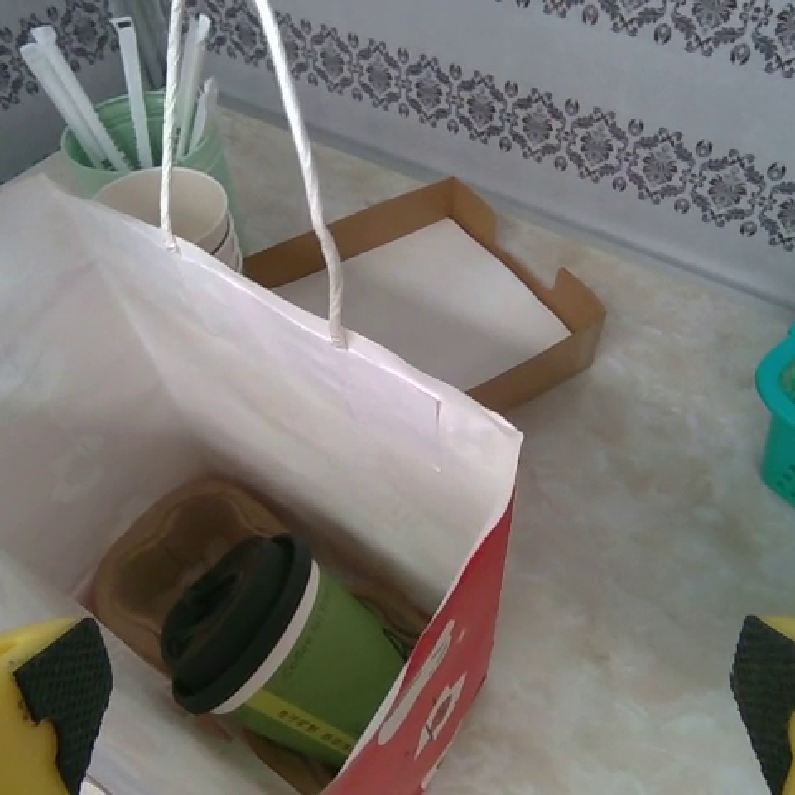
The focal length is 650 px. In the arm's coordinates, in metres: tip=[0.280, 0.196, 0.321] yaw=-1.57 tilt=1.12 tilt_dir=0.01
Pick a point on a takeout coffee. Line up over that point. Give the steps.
Takeout coffee: at (287, 653)
Going straight down, the gripper lands: below the image
Error right in the image ≈ -0.058 m
Error up in the image ≈ 0.056 m
Image right, in the arm's axes = (cos(yaw), sin(yaw)) = (cos(-1.57), sin(-1.57)) = (0.001, -1.000)
Image up, in the arm's axes = (-sin(yaw), cos(yaw)) = (1.000, 0.001)
Move = error right × image right + error up × image up = -0.058 × (0.001, -1.000) + 0.056 × (1.000, 0.001) = (0.056, 0.058) m
New position = tip + move = (0.280, 0.196) + (0.056, 0.058) = (0.336, 0.254) m
Distance to move = √(0.056² + 0.058²) = 0.081 m
Already lined up (within 0.02 m)? 0.081 ≥ 0.02, so no
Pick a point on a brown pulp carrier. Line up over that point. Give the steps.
Brown pulp carrier: at (161, 555)
Going straight down, the gripper lands: below the image
Error right in the image ≈ -0.153 m
Error up in the image ≈ 0.135 m
Image right, in the arm's axes = (cos(yaw), sin(yaw)) = (cos(-1.57), sin(-1.57)) = (0.001, -1.000)
Image up, in the arm's axes = (-sin(yaw), cos(yaw)) = (1.000, 0.001)
Move = error right × image right + error up × image up = -0.153 × (0.001, -1.000) + 0.135 × (1.000, 0.001) = (0.135, 0.153) m
New position = tip + move = (0.280, 0.196) + (0.135, 0.153) = (0.415, 0.349) m
Distance to move = √(0.135² + 0.153²) = 0.204 m
Already lined up (within 0.02 m)? 0.204 ≥ 0.02, so no
